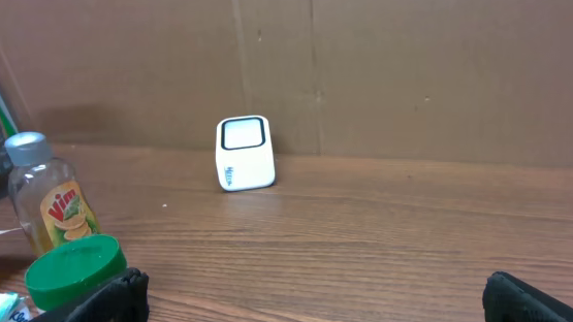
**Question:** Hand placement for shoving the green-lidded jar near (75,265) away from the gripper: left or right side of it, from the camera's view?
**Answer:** right

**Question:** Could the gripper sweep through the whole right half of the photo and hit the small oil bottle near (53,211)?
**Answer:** no

